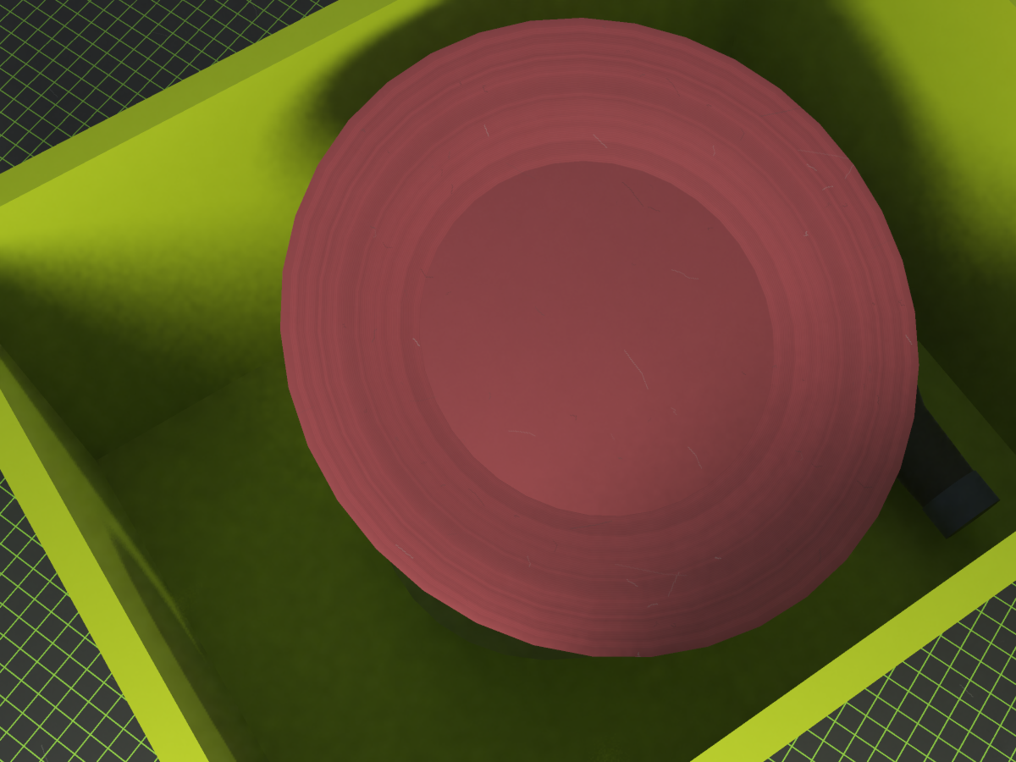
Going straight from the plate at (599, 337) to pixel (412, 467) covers 8.7 cm.
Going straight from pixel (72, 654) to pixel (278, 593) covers 9.7 cm.
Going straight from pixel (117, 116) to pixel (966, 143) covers 34.1 cm.
